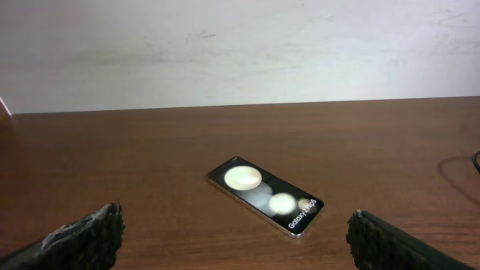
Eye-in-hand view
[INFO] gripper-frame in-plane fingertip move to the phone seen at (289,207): right 64 mm, then down 154 mm
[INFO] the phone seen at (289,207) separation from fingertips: 242 mm
